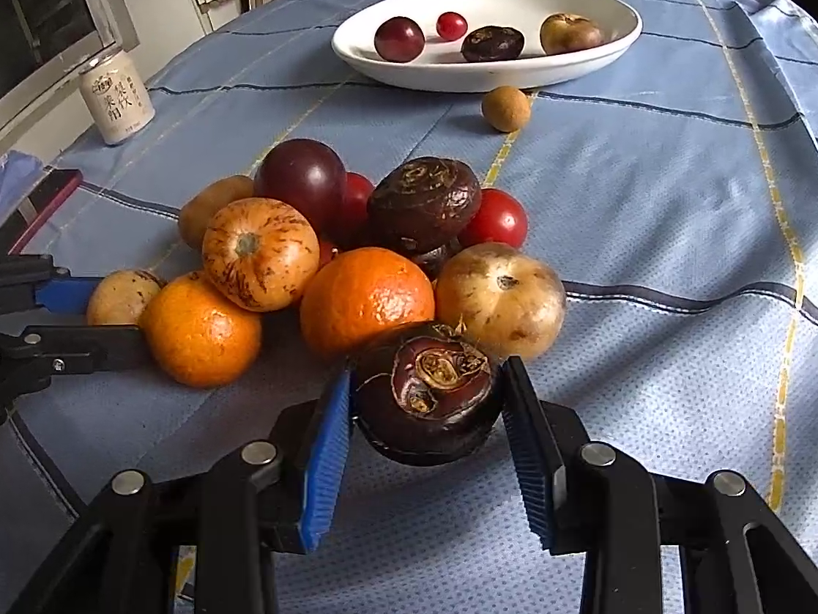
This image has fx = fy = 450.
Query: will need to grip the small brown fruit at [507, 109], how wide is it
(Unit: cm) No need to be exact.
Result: Somewhere near 3 cm.
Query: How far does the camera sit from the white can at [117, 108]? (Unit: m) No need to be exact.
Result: The depth is 0.35 m.
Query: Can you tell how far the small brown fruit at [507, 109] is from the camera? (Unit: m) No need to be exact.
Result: Roughly 0.25 m from the viewpoint.
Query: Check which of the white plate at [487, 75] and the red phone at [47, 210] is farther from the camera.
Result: The red phone is further.
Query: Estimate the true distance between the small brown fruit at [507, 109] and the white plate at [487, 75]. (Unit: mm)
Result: It's about 30 mm.
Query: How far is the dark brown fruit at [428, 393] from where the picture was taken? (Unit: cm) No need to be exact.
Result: That's 11 cm.
